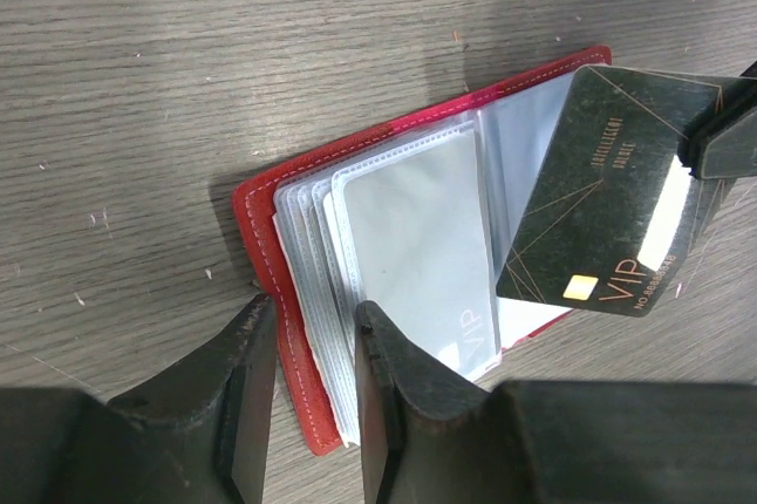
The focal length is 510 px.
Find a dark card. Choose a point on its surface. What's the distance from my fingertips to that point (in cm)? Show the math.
Where the fingertips would meet: pixel (312, 311), depth ≈ 14.9 cm
Dark card: pixel (619, 211), depth ≈ 15.1 cm
Forward = object depth − fingertip depth = 15.1 − 14.9 = 0.2 cm
Right of the fingertips ≈ 9.2 cm
Down from the fingertips ≈ -3.0 cm
Straight-line distance = √(forward² + right² + down²) = √(0.2² + 9.2² + (-3.0)²) = 9.7 cm
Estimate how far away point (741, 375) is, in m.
0.330
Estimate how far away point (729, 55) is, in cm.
23.0
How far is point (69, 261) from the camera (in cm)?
12.9
